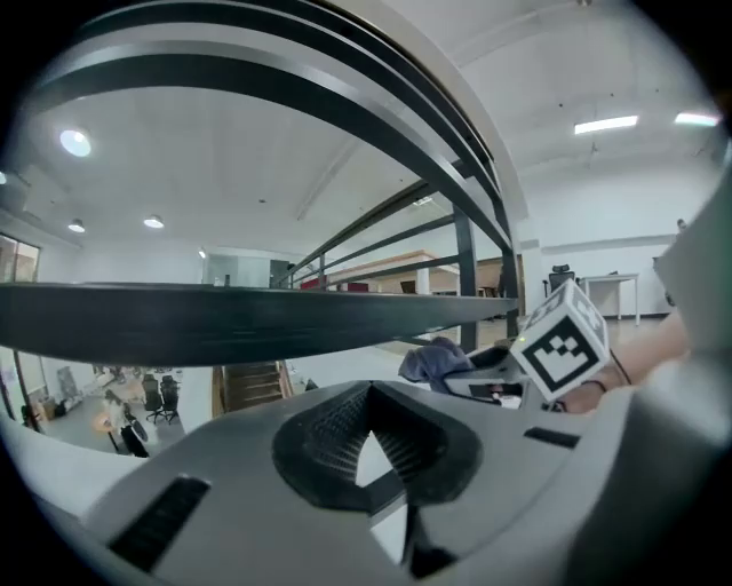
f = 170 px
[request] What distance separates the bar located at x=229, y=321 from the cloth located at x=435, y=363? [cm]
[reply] 26.9 centimeters
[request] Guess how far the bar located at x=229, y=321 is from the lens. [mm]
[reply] 147 millimeters
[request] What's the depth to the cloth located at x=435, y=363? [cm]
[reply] 24.0 centimeters
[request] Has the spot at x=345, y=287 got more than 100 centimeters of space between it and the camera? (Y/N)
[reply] Y
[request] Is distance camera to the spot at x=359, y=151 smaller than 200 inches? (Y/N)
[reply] Y
